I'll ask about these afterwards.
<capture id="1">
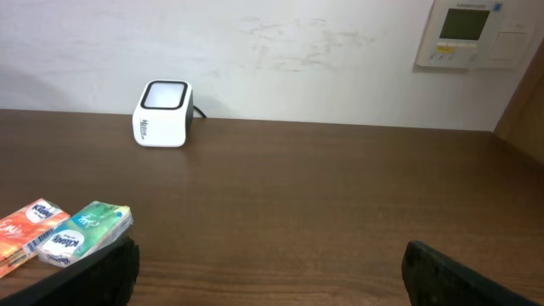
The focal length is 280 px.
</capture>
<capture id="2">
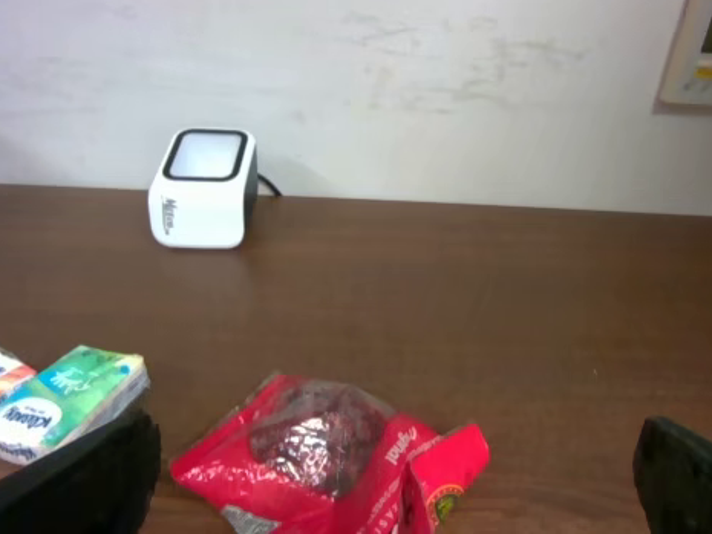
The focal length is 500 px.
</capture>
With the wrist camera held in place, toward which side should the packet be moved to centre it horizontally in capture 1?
right
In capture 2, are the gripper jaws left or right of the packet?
right
